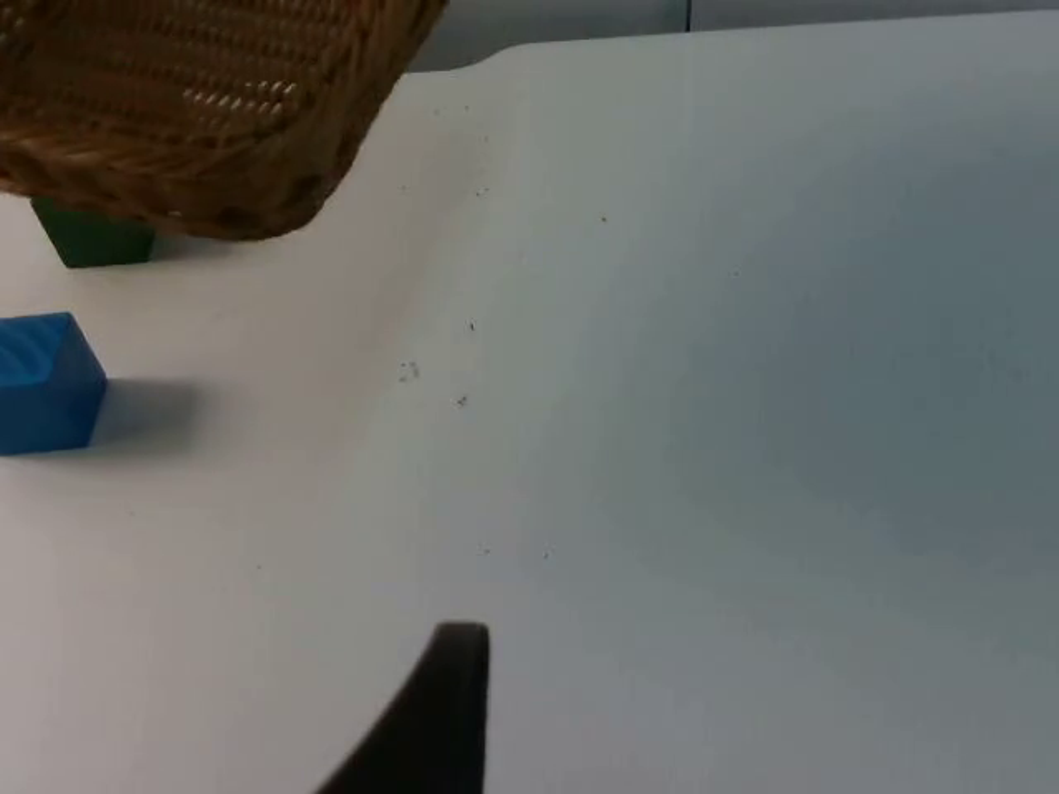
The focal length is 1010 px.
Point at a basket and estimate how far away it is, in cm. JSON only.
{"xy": [201, 100], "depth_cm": 38.1}
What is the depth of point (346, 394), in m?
0.534
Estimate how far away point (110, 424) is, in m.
0.532
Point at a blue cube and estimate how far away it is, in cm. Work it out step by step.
Position in the image: (48, 381)
Endpoints: (53, 313), (53, 450)
Size in pixels = 450 - 313 = 137 px
True size: about 7.0 cm
Depth = focal length * true size / size in pixels = 1010 * 7.0 / 137 = 51.6 cm
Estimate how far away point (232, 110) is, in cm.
37.6
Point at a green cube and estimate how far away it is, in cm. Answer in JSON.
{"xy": [91, 240], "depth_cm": 60.3}
